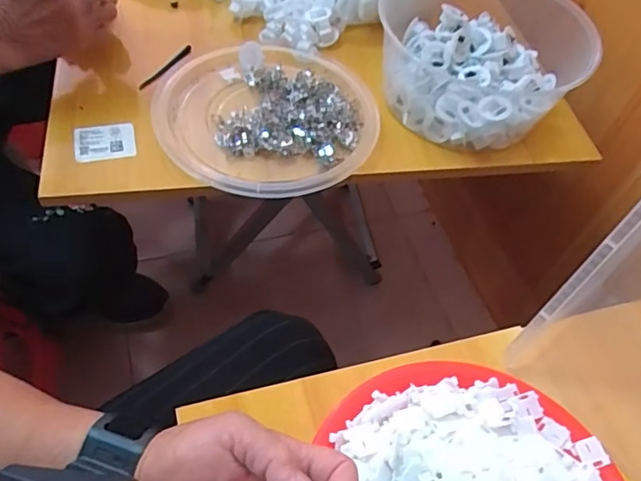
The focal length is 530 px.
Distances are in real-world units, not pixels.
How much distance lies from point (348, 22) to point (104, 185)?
39.4 centimetres

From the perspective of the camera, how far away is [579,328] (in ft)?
1.567

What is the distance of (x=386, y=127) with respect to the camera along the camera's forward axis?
618 millimetres

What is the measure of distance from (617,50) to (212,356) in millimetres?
640

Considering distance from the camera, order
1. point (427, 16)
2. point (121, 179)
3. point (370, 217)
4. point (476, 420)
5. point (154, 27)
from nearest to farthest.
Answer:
point (476, 420)
point (121, 179)
point (427, 16)
point (154, 27)
point (370, 217)

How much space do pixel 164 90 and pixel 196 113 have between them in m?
0.056

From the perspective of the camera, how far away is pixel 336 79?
64.3 centimetres

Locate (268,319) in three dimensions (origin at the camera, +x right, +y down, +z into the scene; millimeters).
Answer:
(-49, 73, 491)

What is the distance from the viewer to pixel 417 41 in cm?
64.9

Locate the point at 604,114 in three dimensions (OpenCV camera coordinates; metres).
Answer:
(0.378, -0.167, 0.736)

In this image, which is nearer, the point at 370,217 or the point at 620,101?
the point at 620,101

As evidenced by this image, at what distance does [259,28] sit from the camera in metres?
0.706

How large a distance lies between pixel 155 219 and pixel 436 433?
91.6 cm

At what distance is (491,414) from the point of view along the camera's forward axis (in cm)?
38.9

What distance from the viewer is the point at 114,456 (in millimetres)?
284

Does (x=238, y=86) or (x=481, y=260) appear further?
(x=481, y=260)

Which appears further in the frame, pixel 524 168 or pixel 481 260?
pixel 481 260

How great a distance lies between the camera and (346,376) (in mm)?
423

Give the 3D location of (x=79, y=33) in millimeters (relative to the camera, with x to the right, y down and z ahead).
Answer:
(-251, -215, 555)

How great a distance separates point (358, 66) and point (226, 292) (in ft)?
1.770

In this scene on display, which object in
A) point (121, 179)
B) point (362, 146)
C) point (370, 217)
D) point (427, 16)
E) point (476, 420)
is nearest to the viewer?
point (476, 420)

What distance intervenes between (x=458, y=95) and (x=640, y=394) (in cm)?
34.6

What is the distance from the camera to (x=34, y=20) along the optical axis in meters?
0.518
